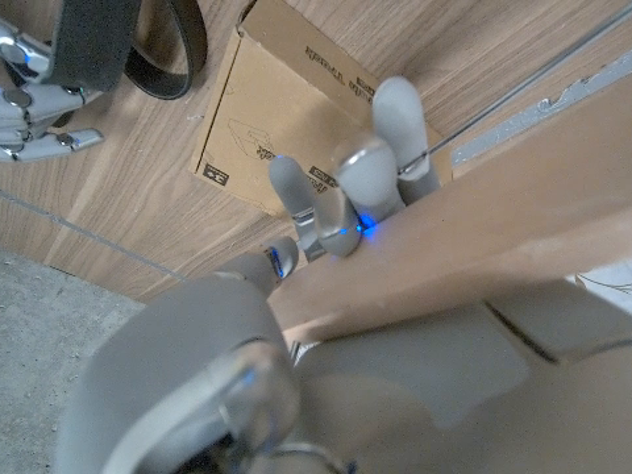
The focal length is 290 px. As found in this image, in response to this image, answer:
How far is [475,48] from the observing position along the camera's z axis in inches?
8.78

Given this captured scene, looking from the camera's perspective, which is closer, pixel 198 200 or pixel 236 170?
pixel 236 170

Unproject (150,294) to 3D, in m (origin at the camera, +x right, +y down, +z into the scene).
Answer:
(-0.377, 0.123, 0.726)

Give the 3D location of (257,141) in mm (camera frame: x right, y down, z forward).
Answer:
(-46, -71, 248)

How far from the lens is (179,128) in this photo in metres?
0.342

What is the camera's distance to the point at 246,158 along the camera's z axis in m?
0.265

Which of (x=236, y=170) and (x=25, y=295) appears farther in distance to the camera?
(x=25, y=295)

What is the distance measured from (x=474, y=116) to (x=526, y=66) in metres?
0.050

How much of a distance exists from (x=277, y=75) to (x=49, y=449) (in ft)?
2.527

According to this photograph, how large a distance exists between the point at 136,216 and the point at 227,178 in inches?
10.93

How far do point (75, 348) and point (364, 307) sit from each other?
807 millimetres

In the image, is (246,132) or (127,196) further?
(127,196)

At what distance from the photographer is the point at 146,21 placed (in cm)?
26.6

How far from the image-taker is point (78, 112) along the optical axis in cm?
35.2

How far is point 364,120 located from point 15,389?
2.546 ft

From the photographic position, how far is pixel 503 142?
10.83 inches

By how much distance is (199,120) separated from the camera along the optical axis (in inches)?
12.96

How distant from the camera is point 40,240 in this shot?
601mm

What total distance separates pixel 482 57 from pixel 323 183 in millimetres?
162

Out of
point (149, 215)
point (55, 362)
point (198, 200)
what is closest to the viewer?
point (198, 200)

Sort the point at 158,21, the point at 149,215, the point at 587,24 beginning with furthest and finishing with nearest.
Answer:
1. the point at 149,215
2. the point at 158,21
3. the point at 587,24

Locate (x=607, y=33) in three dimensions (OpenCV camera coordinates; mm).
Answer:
(216, -139, 197)

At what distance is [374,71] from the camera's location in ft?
0.831
